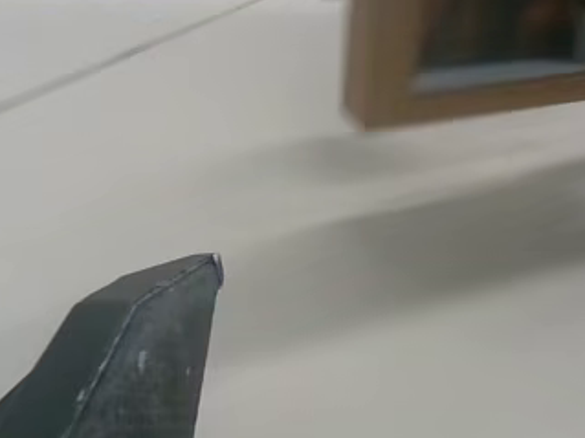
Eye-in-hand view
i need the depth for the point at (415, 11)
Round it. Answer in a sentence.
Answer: It's about 25 cm away.
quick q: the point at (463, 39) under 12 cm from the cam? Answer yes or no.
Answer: No
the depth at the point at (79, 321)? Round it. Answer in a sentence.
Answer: I'd say 8 cm.
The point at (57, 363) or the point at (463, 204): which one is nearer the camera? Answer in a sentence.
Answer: That would be the point at (57, 363).
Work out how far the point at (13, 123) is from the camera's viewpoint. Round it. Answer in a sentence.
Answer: The point at (13, 123) sits about 33 cm away.
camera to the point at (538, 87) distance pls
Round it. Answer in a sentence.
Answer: I'd estimate 28 cm.
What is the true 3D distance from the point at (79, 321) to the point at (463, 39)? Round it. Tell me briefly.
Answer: Just about 22 cm.
